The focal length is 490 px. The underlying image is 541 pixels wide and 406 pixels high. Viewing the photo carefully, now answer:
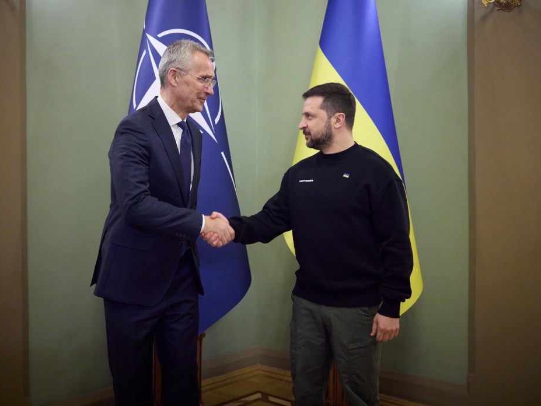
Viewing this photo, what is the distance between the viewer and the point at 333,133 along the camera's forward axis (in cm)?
206

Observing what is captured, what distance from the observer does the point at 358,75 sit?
2574mm

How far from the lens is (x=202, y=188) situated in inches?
99.4

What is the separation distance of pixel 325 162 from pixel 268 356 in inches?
73.6

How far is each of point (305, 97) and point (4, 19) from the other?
4.75 feet

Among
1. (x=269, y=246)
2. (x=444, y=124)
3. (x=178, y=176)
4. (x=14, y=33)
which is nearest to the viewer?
(x=178, y=176)

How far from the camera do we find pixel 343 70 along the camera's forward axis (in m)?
2.61

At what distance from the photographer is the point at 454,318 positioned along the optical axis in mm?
2739

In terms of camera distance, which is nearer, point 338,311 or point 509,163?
point 338,311

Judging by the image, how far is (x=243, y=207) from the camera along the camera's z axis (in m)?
3.45

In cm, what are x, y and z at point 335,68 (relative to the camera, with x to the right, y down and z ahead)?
(35, -71, 262)

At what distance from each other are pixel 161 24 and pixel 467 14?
1.60 meters

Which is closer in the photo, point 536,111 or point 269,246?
point 536,111

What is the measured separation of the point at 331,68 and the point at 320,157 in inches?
29.2

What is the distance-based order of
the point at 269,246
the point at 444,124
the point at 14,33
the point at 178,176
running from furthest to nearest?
the point at 269,246, the point at 444,124, the point at 14,33, the point at 178,176

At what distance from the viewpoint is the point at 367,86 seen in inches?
101

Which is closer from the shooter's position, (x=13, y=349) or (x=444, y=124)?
(x=13, y=349)

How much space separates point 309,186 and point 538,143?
1.24m

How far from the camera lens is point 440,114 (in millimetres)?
2777

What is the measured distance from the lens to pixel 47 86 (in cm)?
245

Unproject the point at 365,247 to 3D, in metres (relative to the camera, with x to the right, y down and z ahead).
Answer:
(0.37, 0.18, 1.94)

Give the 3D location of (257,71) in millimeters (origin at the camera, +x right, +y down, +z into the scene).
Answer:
(-93, -944, 3548)

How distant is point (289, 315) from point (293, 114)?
1370 millimetres
